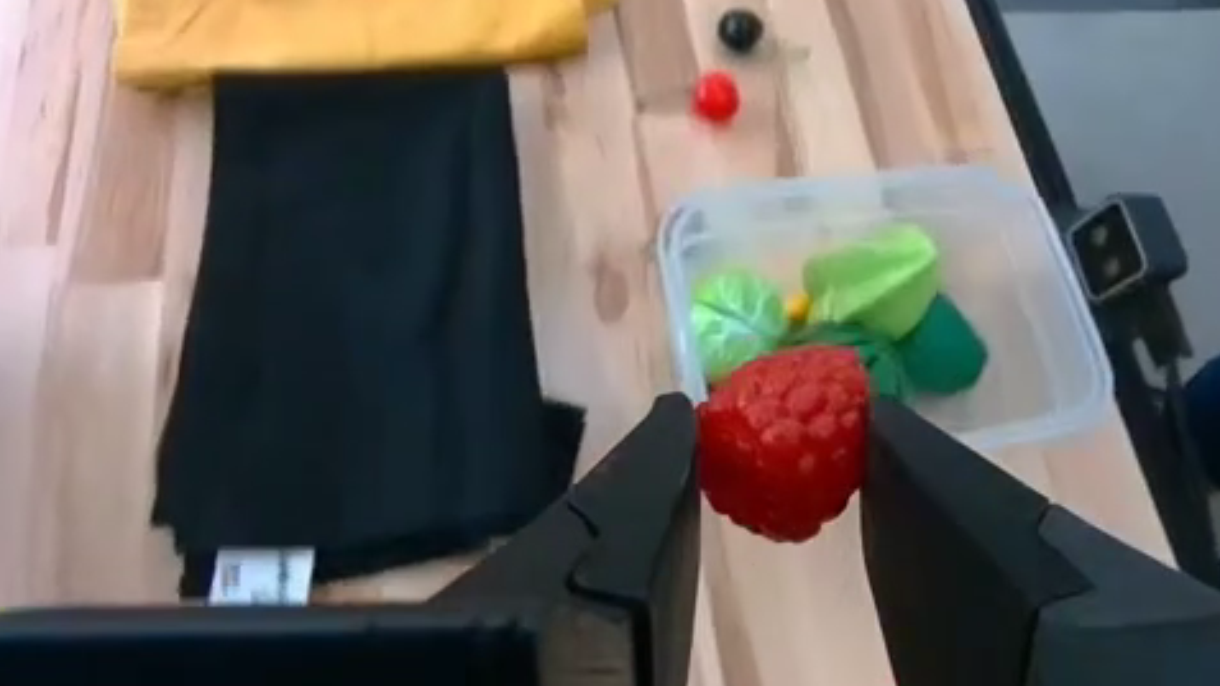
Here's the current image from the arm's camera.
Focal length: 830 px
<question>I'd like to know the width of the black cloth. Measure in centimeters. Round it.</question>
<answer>15 cm.</answer>
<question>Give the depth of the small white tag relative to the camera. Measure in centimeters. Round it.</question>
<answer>32 cm.</answer>
